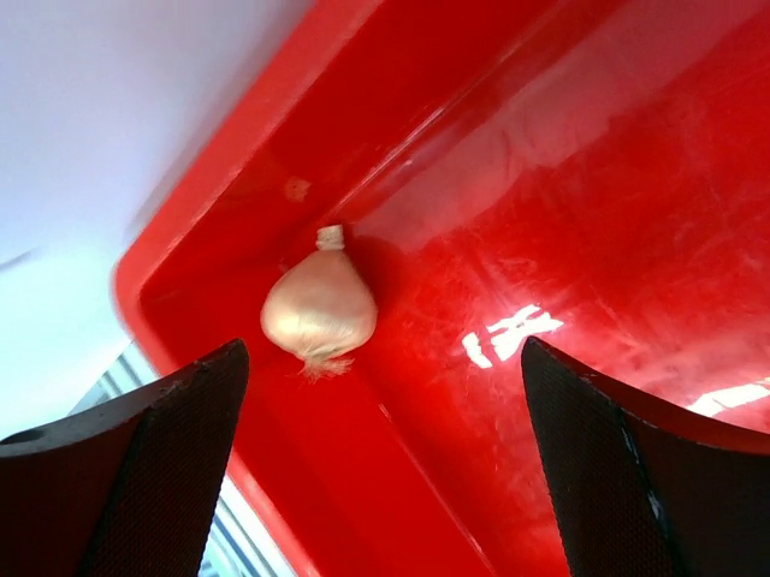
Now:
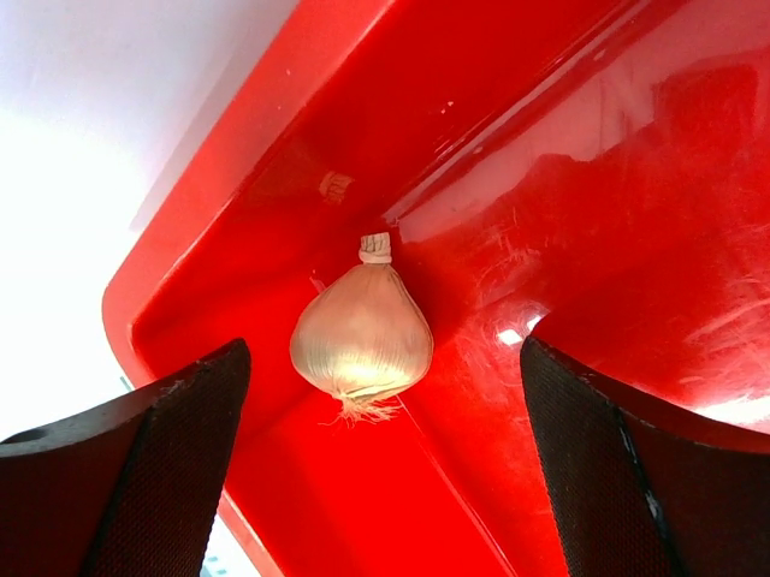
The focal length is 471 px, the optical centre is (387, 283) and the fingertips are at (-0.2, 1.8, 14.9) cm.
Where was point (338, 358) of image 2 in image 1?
[301, 325]
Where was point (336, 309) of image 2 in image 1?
[298, 287]
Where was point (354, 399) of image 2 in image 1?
[313, 357]
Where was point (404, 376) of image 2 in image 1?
[353, 339]
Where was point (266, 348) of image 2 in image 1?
[241, 317]
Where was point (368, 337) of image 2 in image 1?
[324, 307]
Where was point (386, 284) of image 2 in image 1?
[339, 265]
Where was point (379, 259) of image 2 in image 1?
[333, 246]
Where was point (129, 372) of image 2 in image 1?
[134, 336]
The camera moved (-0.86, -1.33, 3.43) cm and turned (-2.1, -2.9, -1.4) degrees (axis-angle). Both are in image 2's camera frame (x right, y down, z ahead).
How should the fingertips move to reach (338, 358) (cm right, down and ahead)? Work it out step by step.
Same point in image 1: (301, 325)
Lens distortion: small
Without the rotation = (301, 325) rotated by (2.1, 2.9, 1.4) degrees = (325, 306)
Shift in y = 306 − 358 = -52 px
Pixels from centre = 306 − 283 = 23 px
Depth = (focal length × move down − pixels from centre × move ahead) / shift = (471 × (-1.33) − 23 × 3.43) / (-52) = (-626.43 − 78.89) / (-52) = -705.32 / (-52) = 13.6 cm
Right of the camera = (x − centre x) × depth / focal length = (338 − 387) × 13.6 / 471 = -1.4 cm
Down from the camera = (y − centre y) × depth / focal length = (358 − 283) × 13.6 / 471 = 2.2 cm
From the fingertips = (right, down, depth) − fingertips = (-1.4, 2.2, 13.6) − (-0.2, 1.8, 14.9) = (-1.2, 0.4, -1.3) cm
Between the fingers? yes
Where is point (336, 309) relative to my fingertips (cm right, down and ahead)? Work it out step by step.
Same point in image 1: (298, 287)
Lens distortion: small
Without the rotation = (298, 287) rotated by (2.1, 2.9, 1.4) degrees = (323, 268)
Shift in y = 268 − 309 = -41 px
Pixels from centre = 268 − 283 = -15 px
Depth = (focal length × move down − pixels from centre × move ahead) / shift = (471 × (-1.33) − (-15) × 3.43) / (-41) = (-626.43 − (-51.45)) / (-41) = -574.98 / (-41) = 14.0 cm
Right of the camera = (x − centre x) × depth / focal length = (336 − 387) × 14.0 / 471 = -1.5 cm
Down from the camera = (y − centre y) × depth / focal length = (309 − 283) × 14.0 / 471 = 0.8 cm
From the fingertips = (right, down, depth) − fingertips = (-1.5, 0.8, 14.0) − (-0.2, 1.8, 14.9) = (-1.3, -1.0, -0.9) cm
Between the fingers? maybe
